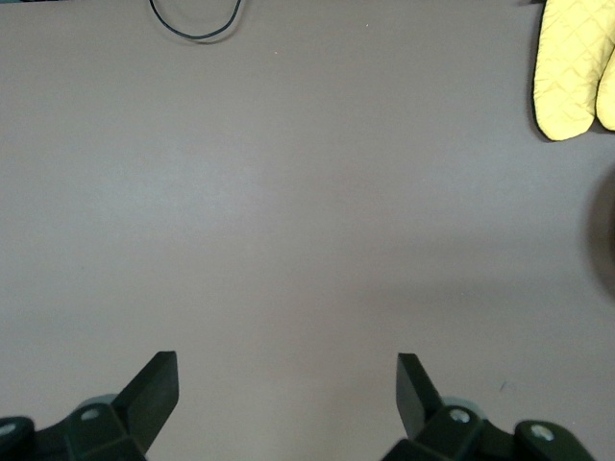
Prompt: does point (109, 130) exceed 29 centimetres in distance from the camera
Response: Yes.

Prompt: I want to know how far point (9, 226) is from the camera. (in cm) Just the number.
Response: 63.4

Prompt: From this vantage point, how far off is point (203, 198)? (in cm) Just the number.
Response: 62.6

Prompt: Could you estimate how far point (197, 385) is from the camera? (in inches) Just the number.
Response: 25.4

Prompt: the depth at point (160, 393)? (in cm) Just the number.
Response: 13.4

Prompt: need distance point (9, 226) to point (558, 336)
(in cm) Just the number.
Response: 96.1

